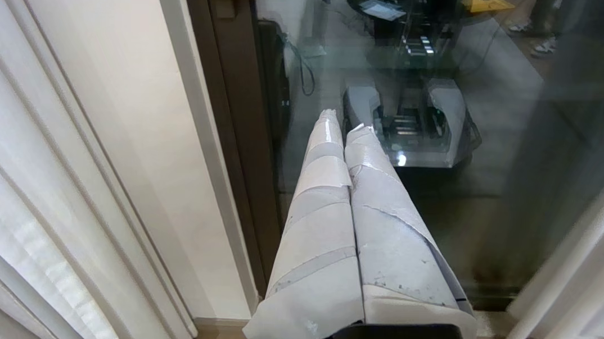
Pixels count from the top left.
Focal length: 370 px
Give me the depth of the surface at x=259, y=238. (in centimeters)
Approximately 104.9cm.
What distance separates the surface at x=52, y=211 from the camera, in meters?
Approximately 0.589m.
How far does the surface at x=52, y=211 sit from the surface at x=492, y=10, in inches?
Approximately 30.4in.
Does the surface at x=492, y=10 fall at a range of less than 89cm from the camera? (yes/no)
Yes.
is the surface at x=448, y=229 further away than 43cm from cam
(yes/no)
Yes.
